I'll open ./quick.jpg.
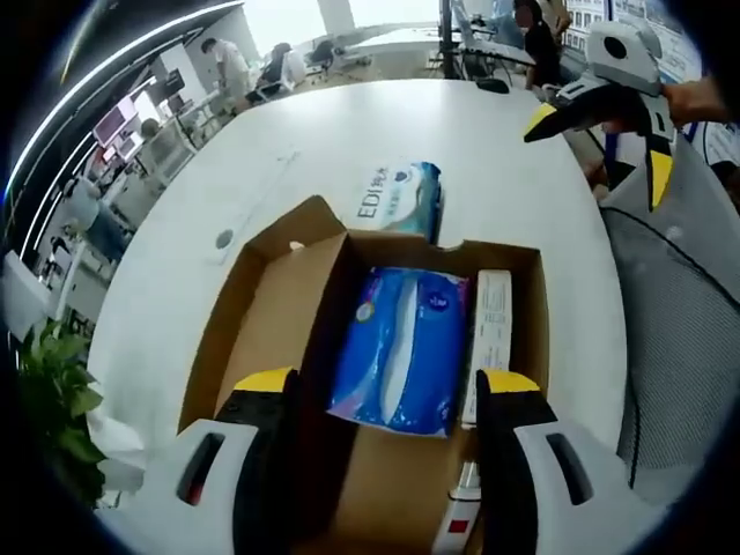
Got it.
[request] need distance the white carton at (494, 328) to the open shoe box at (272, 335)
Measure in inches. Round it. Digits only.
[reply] 7
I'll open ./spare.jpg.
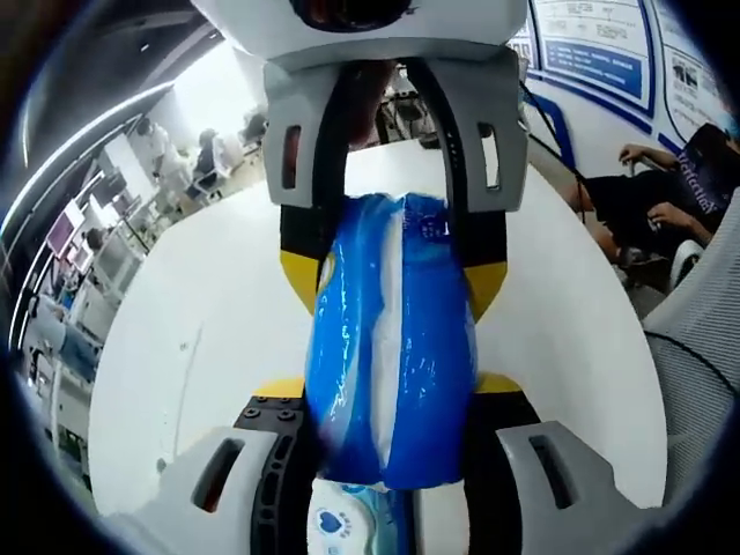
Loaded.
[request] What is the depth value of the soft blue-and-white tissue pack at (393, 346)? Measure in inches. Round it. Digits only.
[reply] 3
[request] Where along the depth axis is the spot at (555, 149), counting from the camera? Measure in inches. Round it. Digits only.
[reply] 61
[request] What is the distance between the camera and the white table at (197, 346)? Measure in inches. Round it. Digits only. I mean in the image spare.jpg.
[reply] 11
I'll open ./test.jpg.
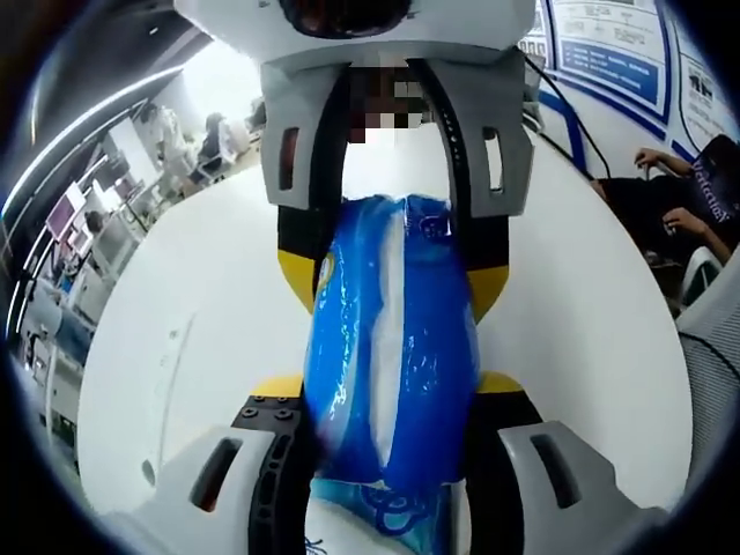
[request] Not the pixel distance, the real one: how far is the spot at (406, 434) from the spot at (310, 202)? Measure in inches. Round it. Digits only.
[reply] 4
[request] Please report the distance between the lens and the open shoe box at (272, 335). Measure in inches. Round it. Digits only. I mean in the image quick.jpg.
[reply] 7
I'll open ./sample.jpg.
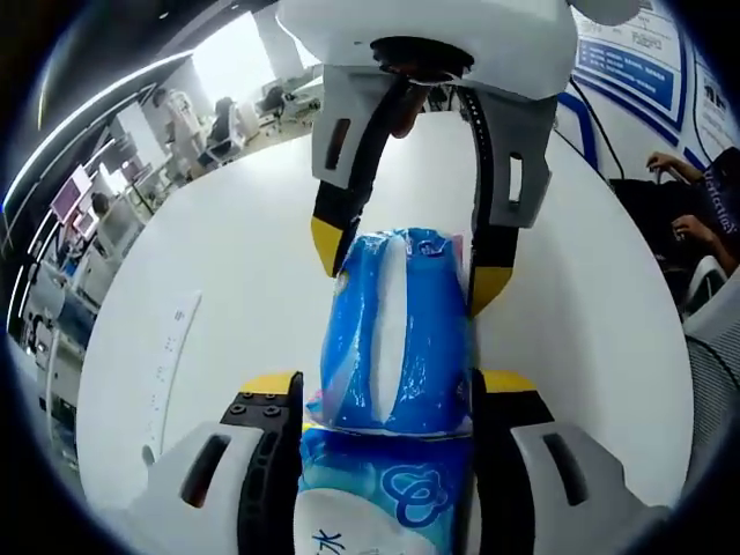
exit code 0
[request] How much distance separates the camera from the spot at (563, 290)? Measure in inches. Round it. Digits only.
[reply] 6
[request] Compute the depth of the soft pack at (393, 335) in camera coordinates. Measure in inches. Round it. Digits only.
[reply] 5
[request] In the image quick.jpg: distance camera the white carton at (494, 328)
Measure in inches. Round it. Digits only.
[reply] 6
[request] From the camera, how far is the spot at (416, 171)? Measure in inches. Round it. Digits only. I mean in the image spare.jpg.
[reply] 16
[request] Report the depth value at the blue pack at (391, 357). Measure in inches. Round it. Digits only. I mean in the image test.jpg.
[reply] 3
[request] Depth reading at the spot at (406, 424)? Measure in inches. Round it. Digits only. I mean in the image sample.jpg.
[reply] 4
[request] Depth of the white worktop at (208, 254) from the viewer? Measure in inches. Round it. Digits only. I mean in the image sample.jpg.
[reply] 12
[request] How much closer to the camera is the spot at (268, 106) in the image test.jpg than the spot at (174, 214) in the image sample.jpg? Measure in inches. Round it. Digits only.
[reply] 16
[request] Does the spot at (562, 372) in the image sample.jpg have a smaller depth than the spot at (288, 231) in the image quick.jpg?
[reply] Yes.
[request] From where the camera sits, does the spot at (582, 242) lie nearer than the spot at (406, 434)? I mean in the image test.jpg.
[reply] No.
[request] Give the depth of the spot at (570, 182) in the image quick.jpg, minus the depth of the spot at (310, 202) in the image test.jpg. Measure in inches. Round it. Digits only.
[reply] 8
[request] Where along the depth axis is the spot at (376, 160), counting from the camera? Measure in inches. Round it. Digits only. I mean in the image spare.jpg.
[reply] 19
